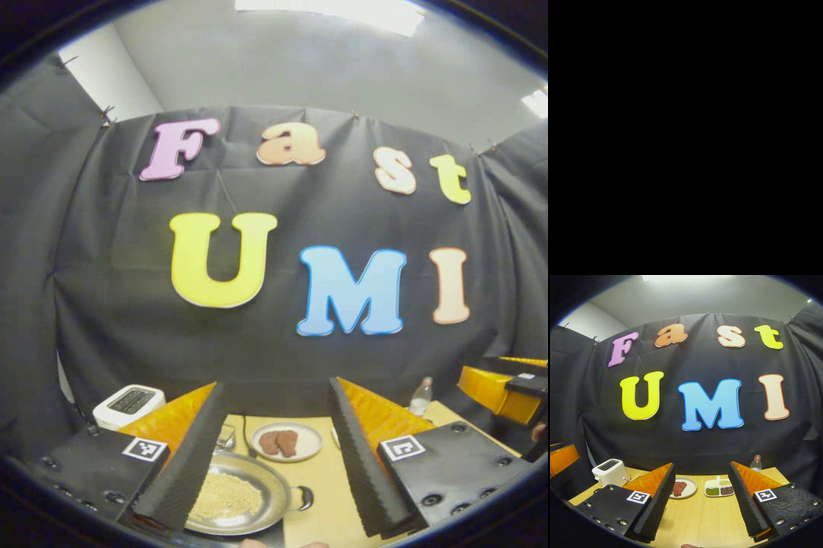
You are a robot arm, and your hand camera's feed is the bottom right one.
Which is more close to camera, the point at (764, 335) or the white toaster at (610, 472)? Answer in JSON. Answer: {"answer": "white toaster at (610, 472)"}
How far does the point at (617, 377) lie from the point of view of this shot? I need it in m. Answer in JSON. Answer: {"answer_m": 0.754}
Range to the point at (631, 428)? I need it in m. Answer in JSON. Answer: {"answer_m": 0.747}
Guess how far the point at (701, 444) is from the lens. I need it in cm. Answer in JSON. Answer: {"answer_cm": 67.5}
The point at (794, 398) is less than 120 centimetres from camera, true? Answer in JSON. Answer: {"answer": true}
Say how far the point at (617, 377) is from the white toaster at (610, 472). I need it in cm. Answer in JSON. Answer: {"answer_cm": 69.7}
